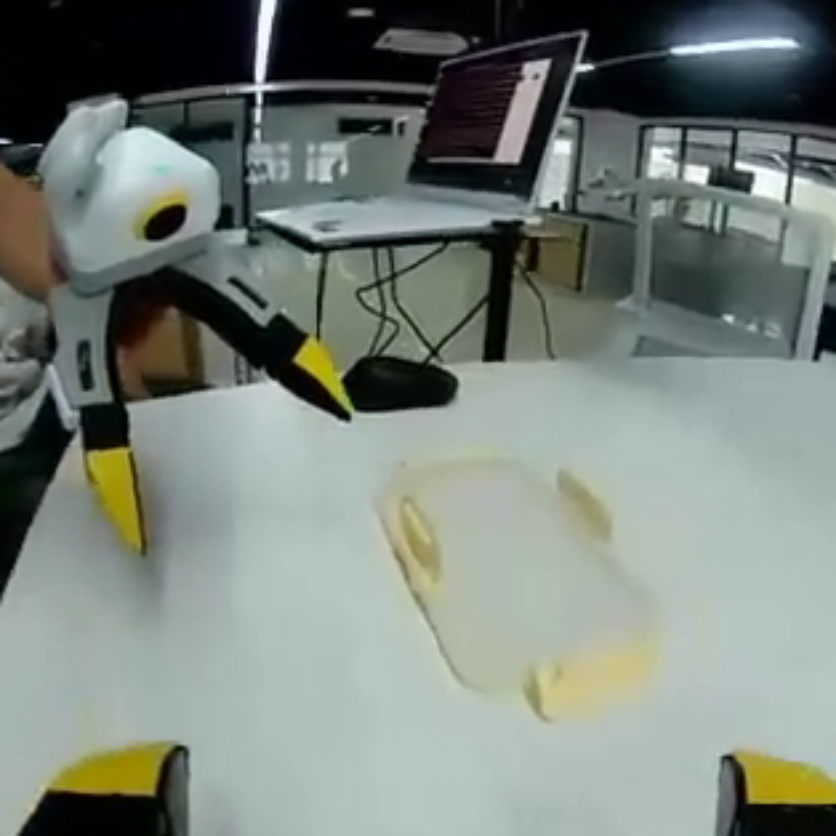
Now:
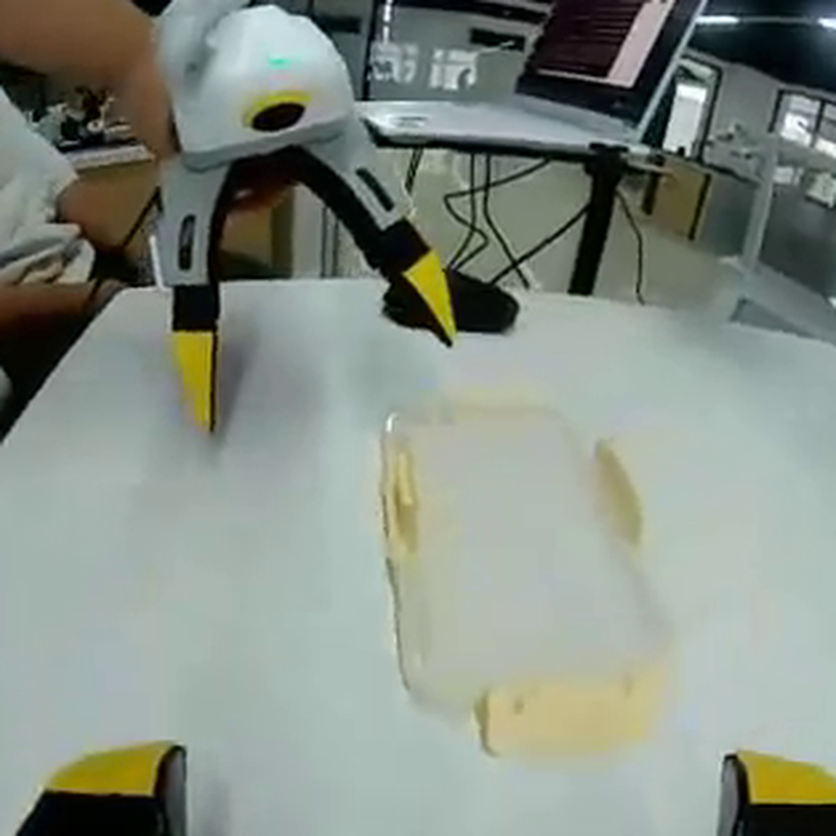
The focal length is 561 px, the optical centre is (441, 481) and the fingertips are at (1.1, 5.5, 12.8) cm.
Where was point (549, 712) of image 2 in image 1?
[582, 676]
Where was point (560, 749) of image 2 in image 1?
[597, 704]
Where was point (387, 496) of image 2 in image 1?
[399, 543]
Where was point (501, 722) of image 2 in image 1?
[549, 691]
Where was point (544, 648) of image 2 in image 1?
[560, 633]
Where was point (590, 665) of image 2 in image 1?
[601, 640]
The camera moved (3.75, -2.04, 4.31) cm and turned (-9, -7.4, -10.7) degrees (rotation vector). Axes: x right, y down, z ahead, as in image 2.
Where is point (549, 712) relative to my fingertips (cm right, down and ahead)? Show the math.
In image 1: (582, 676)
Lens distortion: large, but it has little effect on this depth
Corrected for the turn = (582, 676) rotated by (9, 7.4, 10.7) degrees = (622, 616)
Disparity in y = 616 - 712 = -96 px
Pixels from centre = 616 - 481 = 135 px
Depth = (focal length * move down - pixels from centre * move ahead) / disparity = (561 * (-2.04) - 135 * 4.31) / (-96) = (-1144.44 - 581.85) / (-96) = -1726.29 / (-96) = 18.0 cm
Right of the camera: about 3.7 cm
Down from the camera: about 7.9 cm
Offset = (right, down, depth) - fingertips = (3.7, 7.9, 18.0) - (1.1, 5.5, 12.8) = (2.6, 2.4, 5.2) cm
Is that point where the fingertips would close? no
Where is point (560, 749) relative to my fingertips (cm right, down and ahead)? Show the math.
In image 1: (597, 704)
Lens distortion: large, but it has little effect on this depth
Corrected for the turn = (597, 704) rotated by (9, 7.4, 10.7) degrees = (631, 645)
Disparity in y = 645 - 749 = -104 px
Pixels from centre = 645 - 481 = 164 px
Depth = (focal length * move down - pixels from centre * move ahead) / disparity = (561 * (-2.04) - 164 * 4.31) / (-104) = (-1144.44 - 706.84) / (-104) = -1851.28 / (-104) = 17.8 cm
Right of the camera: about 4.2 cm
Down from the camera: about 9.4 cm
Offset = (right, down, depth) - fingertips = (4.2, 9.4, 17.8) - (1.1, 5.5, 12.8) = (3.1, 3.9, 5.0) cm
Is that point where the fingertips would close? no
